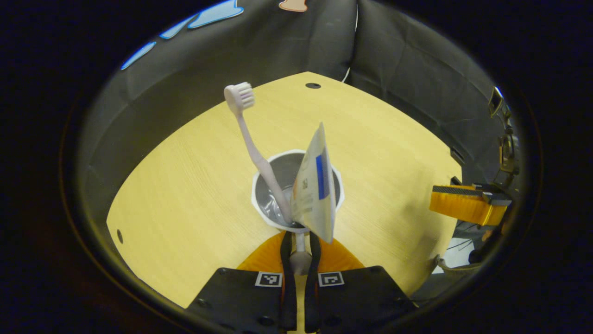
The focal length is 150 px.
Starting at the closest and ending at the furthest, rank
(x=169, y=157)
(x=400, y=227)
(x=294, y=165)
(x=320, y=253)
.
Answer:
(x=320, y=253) < (x=294, y=165) < (x=400, y=227) < (x=169, y=157)

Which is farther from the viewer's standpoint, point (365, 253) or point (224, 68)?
point (224, 68)

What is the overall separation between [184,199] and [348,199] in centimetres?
33.0

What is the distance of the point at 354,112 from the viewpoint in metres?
0.39

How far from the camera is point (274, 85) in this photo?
19.73 inches

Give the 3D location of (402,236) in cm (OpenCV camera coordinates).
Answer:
(19.9, 14.2, 19.9)

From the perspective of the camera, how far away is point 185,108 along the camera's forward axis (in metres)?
0.35

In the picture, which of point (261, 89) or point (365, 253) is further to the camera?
point (261, 89)

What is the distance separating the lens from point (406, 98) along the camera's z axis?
21.60 inches

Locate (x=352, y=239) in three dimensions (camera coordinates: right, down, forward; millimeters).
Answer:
(92, 128, 206)

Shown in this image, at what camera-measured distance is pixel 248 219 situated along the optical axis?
0.740ft

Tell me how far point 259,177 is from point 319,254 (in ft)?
0.30

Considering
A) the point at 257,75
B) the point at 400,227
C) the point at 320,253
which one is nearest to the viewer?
the point at 320,253

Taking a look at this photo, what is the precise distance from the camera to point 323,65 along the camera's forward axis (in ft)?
1.98

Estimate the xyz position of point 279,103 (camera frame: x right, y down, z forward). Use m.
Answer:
(-0.054, -0.235, 0.417)

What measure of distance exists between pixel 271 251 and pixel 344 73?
3.472ft

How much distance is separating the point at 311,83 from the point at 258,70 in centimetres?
22.6

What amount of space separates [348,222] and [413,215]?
154 millimetres

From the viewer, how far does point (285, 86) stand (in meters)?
0.49

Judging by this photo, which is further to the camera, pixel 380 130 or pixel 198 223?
pixel 380 130

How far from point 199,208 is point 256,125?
0.27 m

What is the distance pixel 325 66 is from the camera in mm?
613

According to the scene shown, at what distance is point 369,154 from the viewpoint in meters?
0.30
